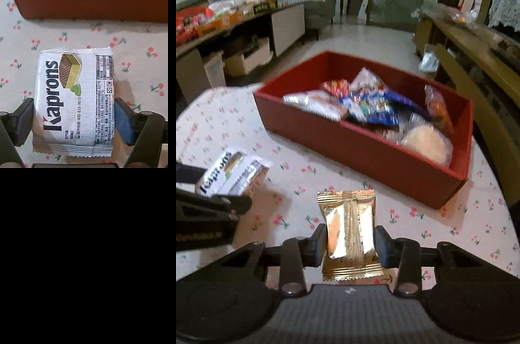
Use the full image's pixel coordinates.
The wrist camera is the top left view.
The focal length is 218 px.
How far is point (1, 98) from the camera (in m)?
0.214
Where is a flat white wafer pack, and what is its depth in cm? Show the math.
Pixel: (73, 99)
Edges: (73, 49), (73, 156)
Size in the image = 156 - 49 = 107 px
Real size ~ 7.7 cm
Distance from the camera = focal length * real size / size in the image = 218 * 7.7 / 107 = 15.7 cm
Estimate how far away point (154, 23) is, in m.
0.250
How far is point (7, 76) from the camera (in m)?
0.227
